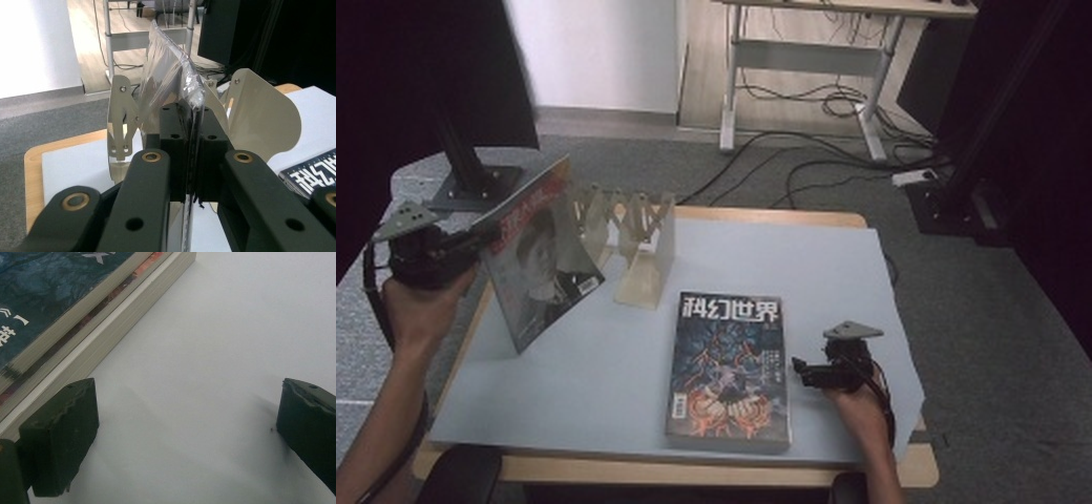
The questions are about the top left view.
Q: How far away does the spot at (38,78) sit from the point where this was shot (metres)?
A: 1.58
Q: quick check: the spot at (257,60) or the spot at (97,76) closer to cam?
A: spot at (257,60)
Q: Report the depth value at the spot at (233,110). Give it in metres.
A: 0.41
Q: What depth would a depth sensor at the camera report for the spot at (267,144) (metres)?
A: 0.34
